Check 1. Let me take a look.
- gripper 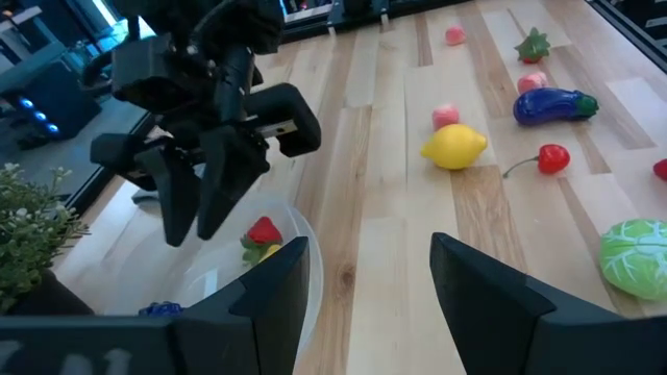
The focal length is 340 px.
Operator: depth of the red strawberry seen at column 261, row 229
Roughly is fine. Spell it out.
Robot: thirty-one centimetres
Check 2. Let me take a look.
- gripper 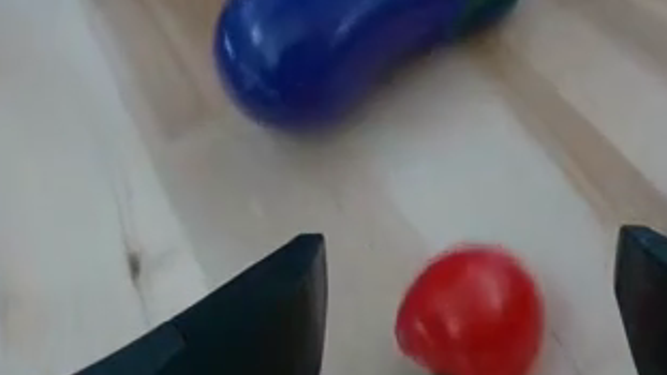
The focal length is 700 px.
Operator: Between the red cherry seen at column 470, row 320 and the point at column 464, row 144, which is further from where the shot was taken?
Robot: the point at column 464, row 144
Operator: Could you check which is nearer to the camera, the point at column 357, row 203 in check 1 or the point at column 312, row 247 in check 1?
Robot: the point at column 312, row 247 in check 1
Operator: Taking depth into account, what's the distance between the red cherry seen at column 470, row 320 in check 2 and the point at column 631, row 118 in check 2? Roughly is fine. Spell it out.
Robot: six centimetres
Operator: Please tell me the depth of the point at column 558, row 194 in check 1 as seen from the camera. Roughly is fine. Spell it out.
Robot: twenty-nine centimetres
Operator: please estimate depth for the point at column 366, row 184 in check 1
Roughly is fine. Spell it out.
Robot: thirty-six centimetres
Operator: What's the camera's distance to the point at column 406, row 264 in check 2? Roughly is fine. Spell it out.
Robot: fifteen centimetres
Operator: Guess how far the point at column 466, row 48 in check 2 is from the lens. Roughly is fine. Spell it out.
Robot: seventeen centimetres
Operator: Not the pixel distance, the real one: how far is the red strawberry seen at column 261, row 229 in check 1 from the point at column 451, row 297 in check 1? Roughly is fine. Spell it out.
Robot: twenty-four centimetres
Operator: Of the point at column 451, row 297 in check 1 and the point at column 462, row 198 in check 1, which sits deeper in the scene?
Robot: the point at column 462, row 198 in check 1
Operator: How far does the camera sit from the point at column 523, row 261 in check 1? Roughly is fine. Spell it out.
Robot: twenty-six centimetres
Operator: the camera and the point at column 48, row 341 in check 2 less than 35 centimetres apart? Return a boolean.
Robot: true
